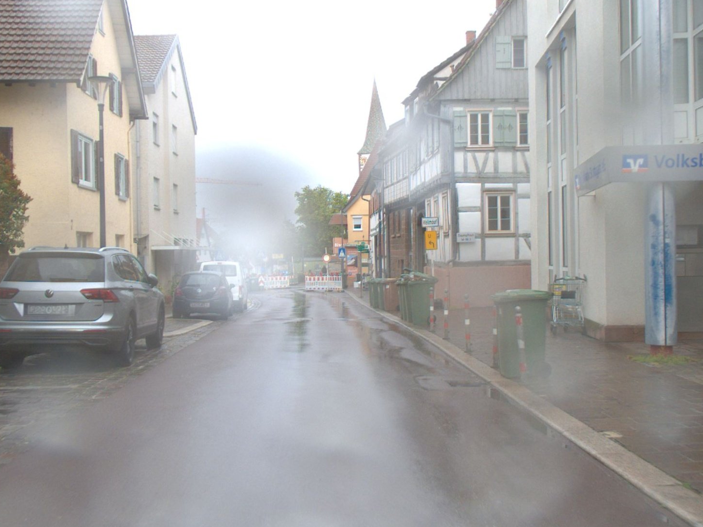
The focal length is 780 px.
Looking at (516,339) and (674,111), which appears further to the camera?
(674,111)

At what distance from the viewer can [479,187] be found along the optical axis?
26186mm

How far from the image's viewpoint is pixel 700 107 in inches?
470

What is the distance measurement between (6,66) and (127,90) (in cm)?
834

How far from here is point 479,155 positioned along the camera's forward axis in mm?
26159

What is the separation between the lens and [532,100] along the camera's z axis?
21.3m

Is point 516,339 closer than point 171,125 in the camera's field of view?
Yes

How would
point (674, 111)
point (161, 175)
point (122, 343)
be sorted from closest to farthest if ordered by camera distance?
point (122, 343), point (674, 111), point (161, 175)

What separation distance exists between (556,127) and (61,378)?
13024 mm

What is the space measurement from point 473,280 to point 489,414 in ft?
56.0

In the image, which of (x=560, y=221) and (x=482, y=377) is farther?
(x=560, y=221)

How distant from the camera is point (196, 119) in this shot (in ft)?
147

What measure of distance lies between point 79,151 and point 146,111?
768 cm

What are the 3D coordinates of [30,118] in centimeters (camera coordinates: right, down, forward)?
(-932, -401, 2242)

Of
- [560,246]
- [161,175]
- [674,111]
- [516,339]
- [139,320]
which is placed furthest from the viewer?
[161,175]

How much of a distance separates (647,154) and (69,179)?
1701cm

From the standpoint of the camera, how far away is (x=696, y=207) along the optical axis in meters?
13.4

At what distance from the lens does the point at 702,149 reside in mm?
10788

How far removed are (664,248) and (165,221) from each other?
96.1 feet

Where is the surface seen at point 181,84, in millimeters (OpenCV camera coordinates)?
(-8868, -8898, 40381)

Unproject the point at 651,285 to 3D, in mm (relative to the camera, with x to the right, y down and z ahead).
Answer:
(5009, 350, 13087)

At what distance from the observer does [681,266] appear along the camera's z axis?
1115 cm

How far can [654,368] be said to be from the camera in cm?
1074
